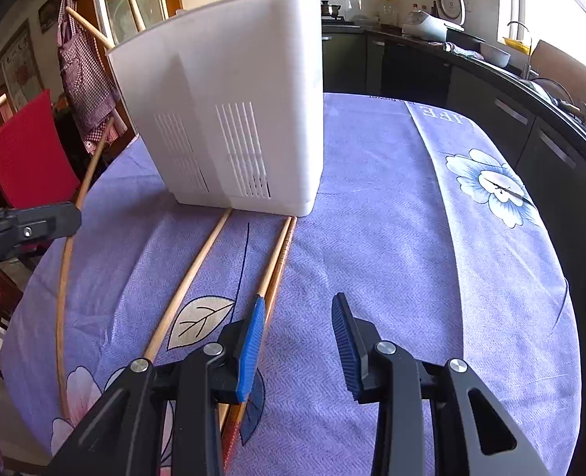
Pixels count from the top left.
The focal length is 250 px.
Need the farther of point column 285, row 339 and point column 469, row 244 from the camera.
point column 469, row 244
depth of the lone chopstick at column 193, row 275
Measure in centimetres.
16.2 centimeters
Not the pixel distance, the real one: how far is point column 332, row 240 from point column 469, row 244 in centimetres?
11.4 centimeters
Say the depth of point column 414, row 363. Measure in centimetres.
6.6 centimeters
